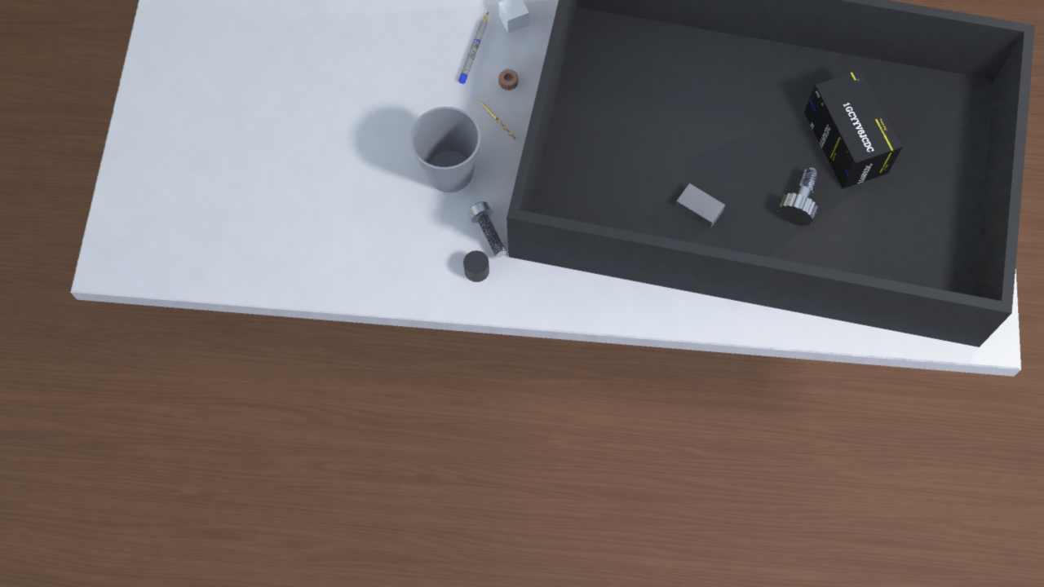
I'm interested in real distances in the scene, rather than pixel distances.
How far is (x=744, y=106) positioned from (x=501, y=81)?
1.076ft

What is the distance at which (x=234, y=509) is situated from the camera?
2.385m

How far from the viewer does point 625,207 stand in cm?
169.7

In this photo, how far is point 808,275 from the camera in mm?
1536

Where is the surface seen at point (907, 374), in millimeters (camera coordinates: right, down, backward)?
(729, 153, -2467)

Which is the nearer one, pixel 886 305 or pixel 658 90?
pixel 886 305

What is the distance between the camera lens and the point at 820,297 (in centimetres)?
158.6

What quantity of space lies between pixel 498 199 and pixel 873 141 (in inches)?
18.97

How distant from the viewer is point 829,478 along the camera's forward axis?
7.858 feet

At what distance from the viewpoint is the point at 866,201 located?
1697 millimetres

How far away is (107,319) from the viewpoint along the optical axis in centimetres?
252.4

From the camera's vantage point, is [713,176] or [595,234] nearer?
[595,234]

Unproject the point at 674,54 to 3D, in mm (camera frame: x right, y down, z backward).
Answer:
(209, -327, -1782)

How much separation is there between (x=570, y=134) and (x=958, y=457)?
1123mm

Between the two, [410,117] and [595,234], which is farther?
[410,117]

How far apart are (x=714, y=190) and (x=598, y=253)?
0.671 feet

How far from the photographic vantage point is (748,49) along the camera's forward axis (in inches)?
70.22
